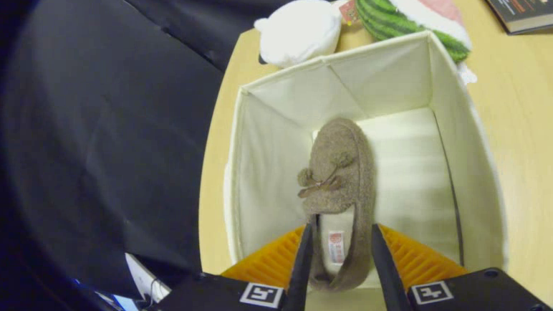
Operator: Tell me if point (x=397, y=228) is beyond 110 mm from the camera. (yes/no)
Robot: yes
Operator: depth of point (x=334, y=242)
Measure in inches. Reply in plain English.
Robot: The estimated depth of point (x=334, y=242) from the camera is 10.4 in.
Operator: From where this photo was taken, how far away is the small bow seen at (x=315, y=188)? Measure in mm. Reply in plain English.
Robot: The range from the camera to the small bow seen at (x=315, y=188) is 266 mm.
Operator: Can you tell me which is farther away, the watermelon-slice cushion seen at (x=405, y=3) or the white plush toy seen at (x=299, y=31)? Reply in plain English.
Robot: Ranking the watermelon-slice cushion seen at (x=405, y=3) and the white plush toy seen at (x=299, y=31) by depth, the farther comes out as the white plush toy.
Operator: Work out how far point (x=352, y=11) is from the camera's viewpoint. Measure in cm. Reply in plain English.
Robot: The estimated depth of point (x=352, y=11) from the camera is 31.8 cm.
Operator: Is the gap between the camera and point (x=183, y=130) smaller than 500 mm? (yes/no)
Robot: no
